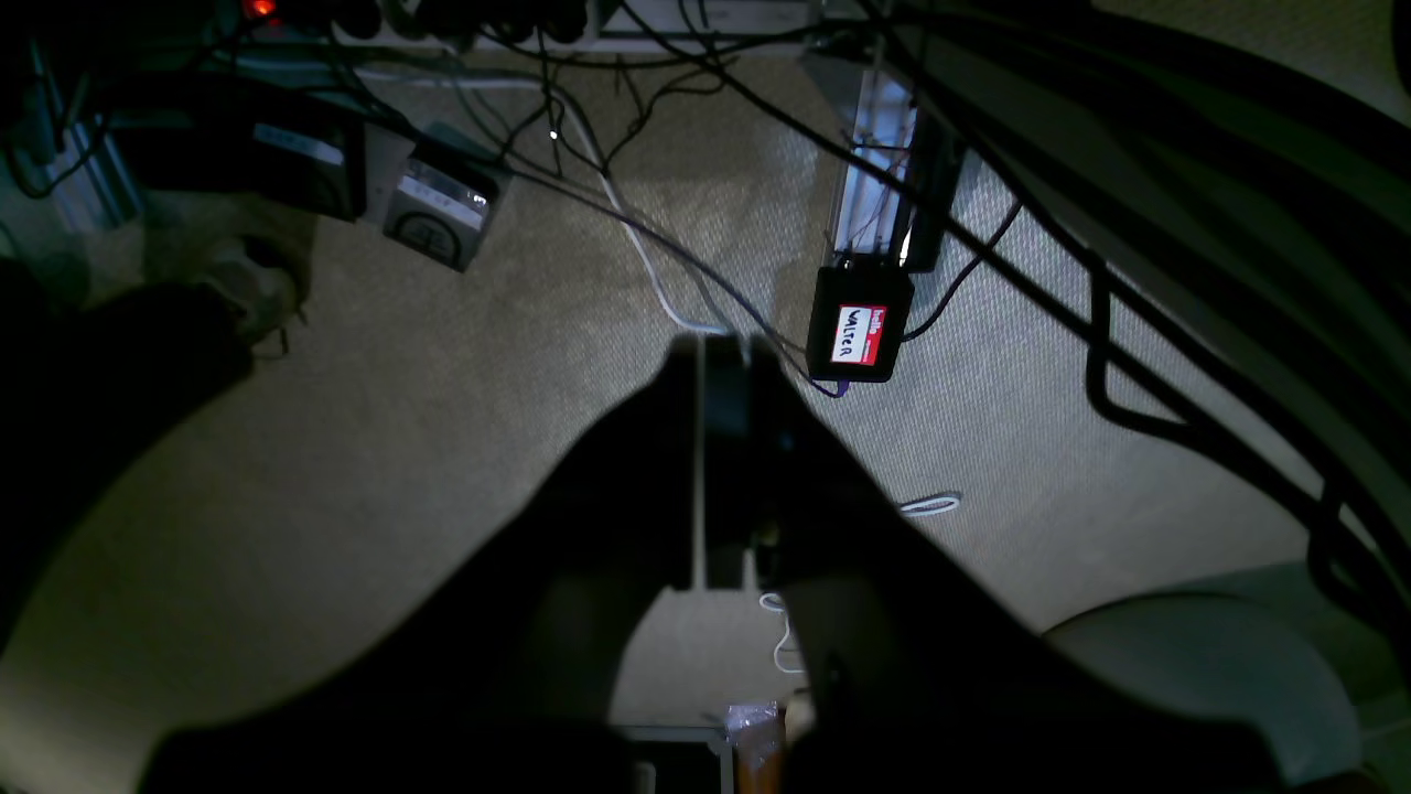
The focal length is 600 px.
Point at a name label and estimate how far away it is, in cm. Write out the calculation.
Position in the image: (860, 332)
Opposite edges: (853, 363), (864, 306)
Apparent size = sqrt((864 - 853)^2 + (363 - 306)^2) = 58 px
Real size: about 6.7 cm
Depth = focal length * real size / apparent size = 600 * 6.7 / 58 = 69.3 cm
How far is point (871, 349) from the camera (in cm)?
67.6
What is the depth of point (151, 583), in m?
1.00
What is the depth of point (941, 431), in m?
0.81
